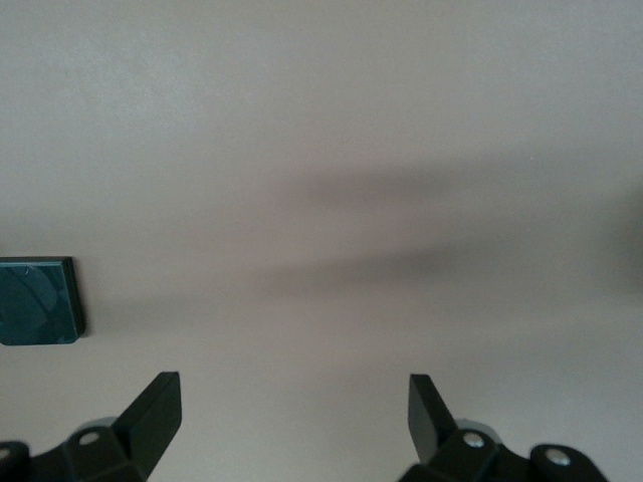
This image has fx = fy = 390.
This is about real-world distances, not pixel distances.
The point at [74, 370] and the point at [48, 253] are 13 centimetres apart.
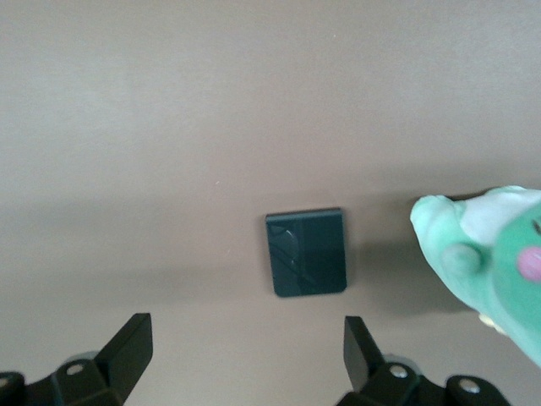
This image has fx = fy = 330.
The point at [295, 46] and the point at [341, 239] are 18 centimetres apart.
